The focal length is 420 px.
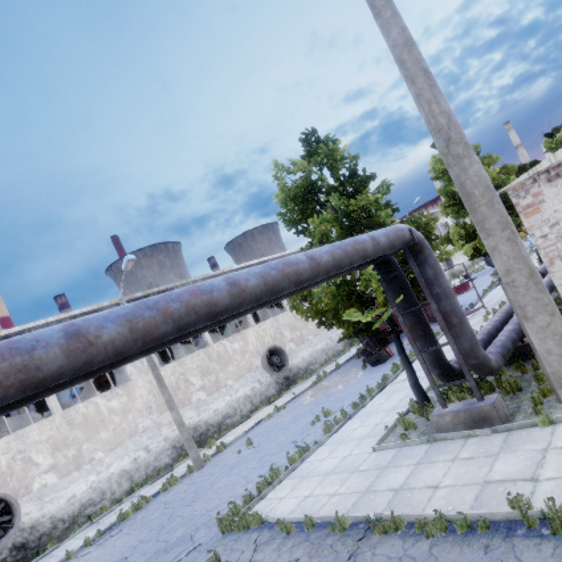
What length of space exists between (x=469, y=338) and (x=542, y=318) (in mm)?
5878

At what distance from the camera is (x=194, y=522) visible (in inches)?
526

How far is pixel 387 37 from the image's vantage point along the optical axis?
532 cm

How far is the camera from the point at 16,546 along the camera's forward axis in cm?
1847

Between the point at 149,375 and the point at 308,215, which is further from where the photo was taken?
the point at 149,375

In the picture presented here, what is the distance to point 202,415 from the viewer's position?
26.2m

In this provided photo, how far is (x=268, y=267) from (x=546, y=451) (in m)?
6.36

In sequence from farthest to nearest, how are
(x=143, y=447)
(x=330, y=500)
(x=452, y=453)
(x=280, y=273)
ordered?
(x=143, y=447) > (x=330, y=500) > (x=452, y=453) > (x=280, y=273)

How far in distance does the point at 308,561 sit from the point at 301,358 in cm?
2526

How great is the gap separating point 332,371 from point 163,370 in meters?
11.3

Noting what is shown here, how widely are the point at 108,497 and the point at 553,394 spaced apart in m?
20.7

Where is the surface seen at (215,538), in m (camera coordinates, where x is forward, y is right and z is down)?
(11.33, -1.75, 7.00)

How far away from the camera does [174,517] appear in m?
14.9

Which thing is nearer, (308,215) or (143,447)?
(308,215)

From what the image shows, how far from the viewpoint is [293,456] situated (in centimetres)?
1401

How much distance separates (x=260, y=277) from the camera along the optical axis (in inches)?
253

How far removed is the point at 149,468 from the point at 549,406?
67.1 ft

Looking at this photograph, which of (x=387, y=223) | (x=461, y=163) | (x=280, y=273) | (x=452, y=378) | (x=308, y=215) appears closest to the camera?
(x=461, y=163)

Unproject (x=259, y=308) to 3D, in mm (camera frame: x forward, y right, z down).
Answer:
(7809, -380, 515)

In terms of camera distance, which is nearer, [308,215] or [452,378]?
[452,378]

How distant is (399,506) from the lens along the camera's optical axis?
27.3 ft

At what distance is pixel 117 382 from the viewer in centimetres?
3274

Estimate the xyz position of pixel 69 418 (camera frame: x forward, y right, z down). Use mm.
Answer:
(21684, -10530, 6930)
